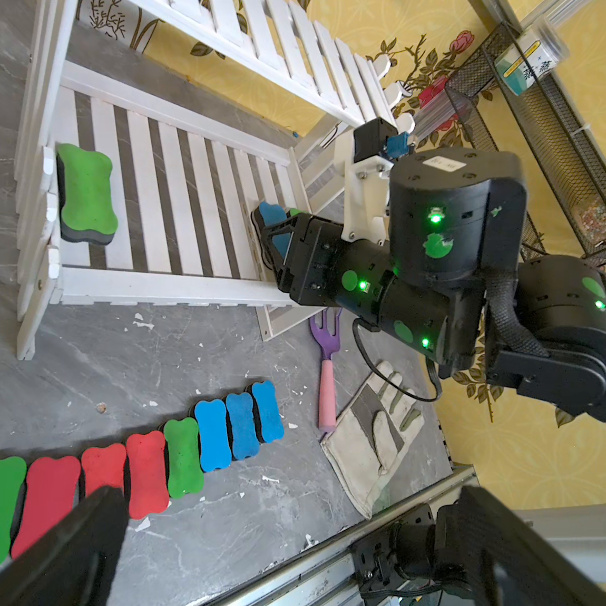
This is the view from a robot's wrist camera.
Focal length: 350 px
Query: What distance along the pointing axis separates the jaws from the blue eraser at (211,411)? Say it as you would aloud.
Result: Twenty-five centimetres.
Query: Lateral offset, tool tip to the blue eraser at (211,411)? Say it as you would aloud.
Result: Nine centimetres to the left.
